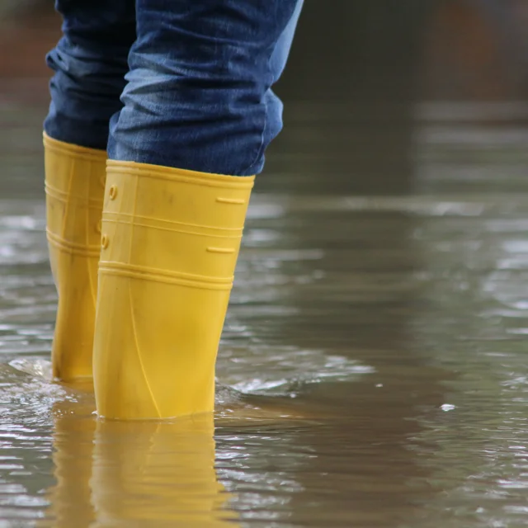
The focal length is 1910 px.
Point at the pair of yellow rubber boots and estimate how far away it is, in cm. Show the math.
Position in the image: (140, 278)
Edges: (128, 162), (155, 417)
Span in the image = √((155 − 128)² + (417 − 162)²) = 256 px
Real span ≈ 27.0 cm
Distance from the camera = focal length × real span / span in the image = 1910 × 27.0 / 256 = 201.4 cm
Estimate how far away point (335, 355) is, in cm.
250.6
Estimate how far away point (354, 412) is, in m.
2.144
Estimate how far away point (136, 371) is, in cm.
200.1
